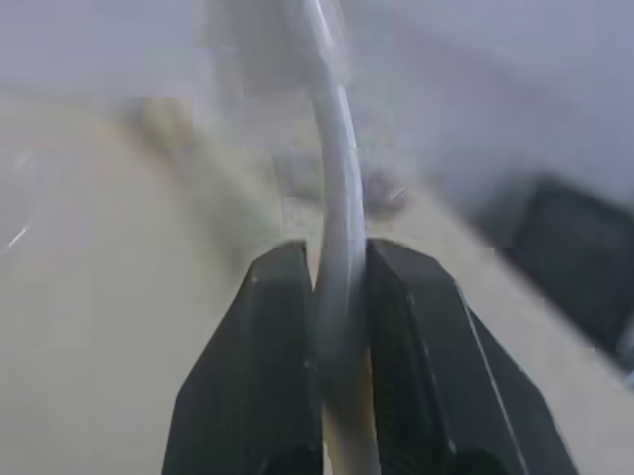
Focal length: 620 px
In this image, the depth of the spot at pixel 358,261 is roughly 3.6 in.
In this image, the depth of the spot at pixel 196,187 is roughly 18.4 in.
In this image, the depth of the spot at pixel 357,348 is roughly 3.4 in.
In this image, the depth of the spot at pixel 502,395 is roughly 2.5 in.
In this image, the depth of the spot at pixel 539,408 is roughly 2.5 in.
